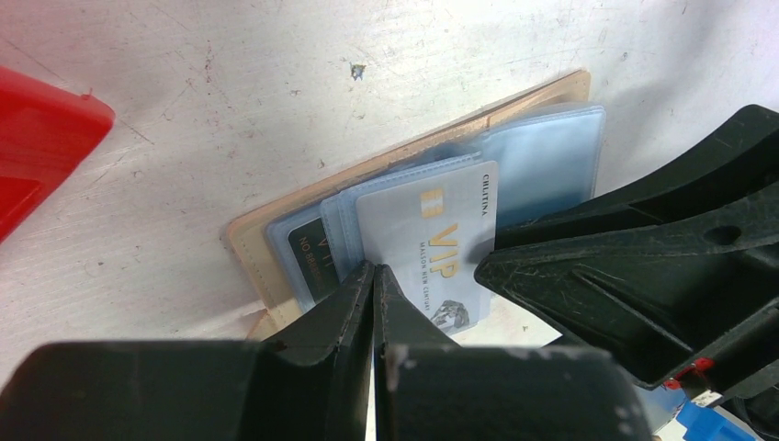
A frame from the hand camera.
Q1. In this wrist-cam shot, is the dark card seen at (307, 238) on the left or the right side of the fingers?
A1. Left

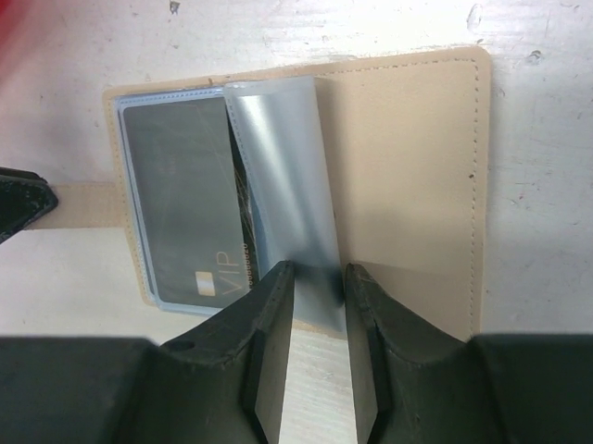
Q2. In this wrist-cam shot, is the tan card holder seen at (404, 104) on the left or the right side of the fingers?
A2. Right

